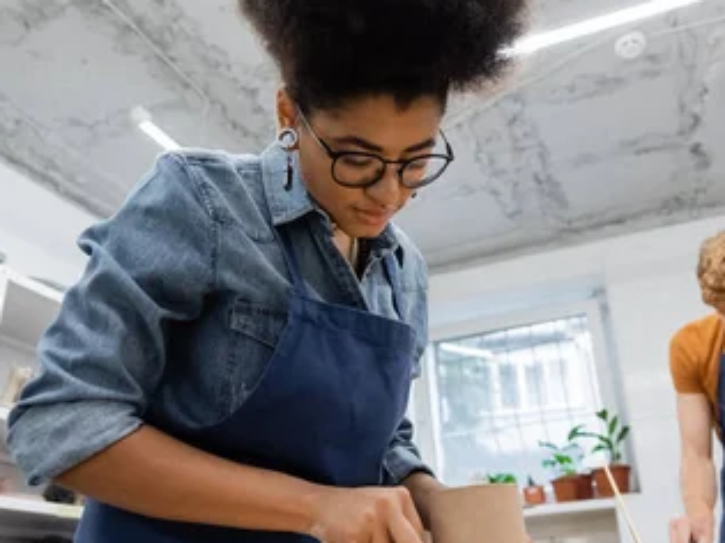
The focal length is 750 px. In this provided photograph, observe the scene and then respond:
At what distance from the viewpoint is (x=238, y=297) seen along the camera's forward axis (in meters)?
0.78

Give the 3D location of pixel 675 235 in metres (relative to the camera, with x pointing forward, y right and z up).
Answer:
(4.06, 1.76, 0.20)

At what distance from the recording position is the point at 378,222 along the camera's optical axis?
0.89m

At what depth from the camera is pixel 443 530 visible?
69 centimetres

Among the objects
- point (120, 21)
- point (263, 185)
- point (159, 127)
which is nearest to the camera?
point (263, 185)

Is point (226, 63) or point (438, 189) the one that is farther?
point (438, 189)

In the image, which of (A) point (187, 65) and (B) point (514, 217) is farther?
(B) point (514, 217)

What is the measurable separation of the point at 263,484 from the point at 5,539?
9.15 ft

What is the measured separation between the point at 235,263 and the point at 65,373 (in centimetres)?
19

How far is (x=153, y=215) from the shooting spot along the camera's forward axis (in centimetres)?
77

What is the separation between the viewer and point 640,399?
3822 millimetres

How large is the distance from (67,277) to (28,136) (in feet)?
2.30

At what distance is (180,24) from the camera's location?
9.15 ft

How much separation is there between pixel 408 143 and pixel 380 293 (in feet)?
0.72

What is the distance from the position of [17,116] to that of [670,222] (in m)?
3.30

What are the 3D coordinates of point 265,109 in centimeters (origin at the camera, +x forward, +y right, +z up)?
(324, -40, 68)

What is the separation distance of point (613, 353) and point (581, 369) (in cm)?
22

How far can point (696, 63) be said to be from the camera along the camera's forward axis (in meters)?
3.00

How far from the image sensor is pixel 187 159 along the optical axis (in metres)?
0.82

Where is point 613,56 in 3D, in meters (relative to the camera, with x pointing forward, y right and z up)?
(2.96, 1.01, 0.87)

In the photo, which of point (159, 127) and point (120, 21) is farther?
point (159, 127)

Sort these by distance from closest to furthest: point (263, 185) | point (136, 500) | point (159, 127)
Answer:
point (136, 500) < point (263, 185) < point (159, 127)

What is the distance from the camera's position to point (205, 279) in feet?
2.50
